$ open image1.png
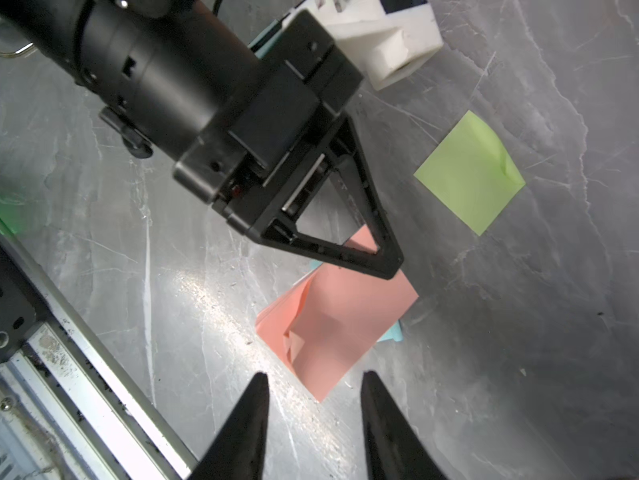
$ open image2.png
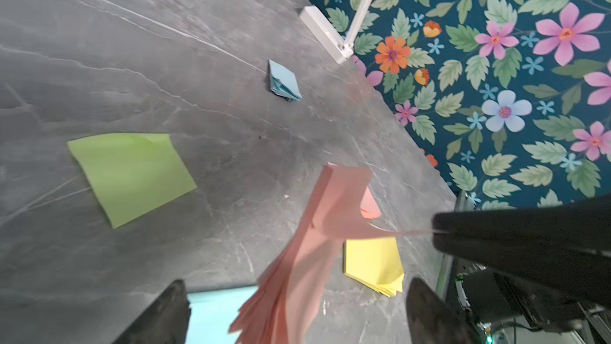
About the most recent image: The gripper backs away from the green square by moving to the right.
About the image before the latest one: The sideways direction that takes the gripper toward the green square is right.
